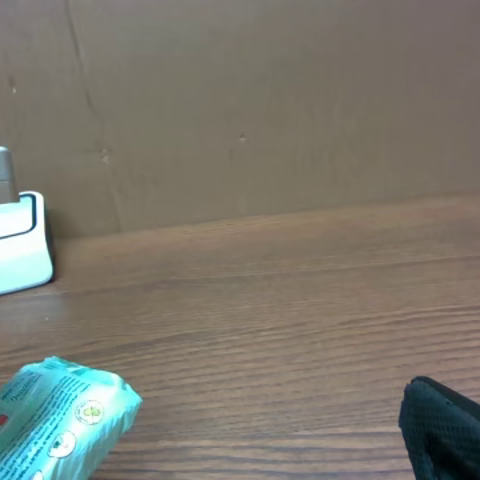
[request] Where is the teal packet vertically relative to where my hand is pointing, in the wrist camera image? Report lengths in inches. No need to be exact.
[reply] 3 inches down
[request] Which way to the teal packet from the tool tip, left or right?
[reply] left
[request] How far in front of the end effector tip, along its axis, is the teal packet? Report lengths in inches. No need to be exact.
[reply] 3 inches
